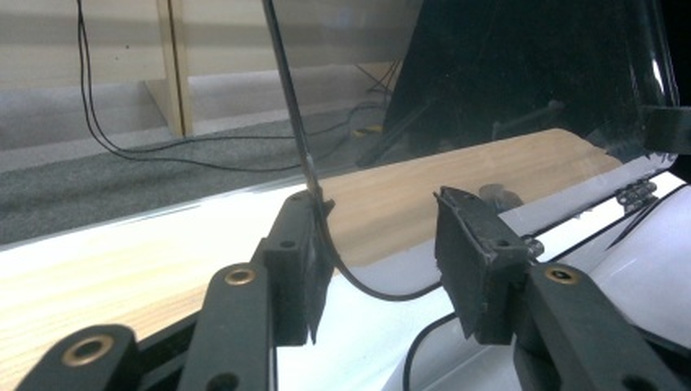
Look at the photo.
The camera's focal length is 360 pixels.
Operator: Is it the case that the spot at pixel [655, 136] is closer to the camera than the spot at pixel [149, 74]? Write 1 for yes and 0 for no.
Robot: 1
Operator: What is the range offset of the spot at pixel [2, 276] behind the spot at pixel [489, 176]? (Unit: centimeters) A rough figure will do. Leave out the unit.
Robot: 5
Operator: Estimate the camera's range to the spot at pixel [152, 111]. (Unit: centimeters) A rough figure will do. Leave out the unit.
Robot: 141
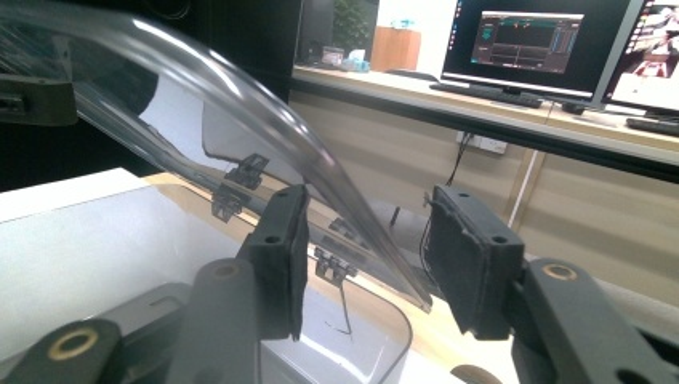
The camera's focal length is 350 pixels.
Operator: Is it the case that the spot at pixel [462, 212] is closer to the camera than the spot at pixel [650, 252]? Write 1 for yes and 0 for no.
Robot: 1
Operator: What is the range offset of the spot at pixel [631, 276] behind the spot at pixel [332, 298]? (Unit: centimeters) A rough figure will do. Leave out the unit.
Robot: 91
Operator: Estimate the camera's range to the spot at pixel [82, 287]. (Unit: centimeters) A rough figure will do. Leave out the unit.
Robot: 26
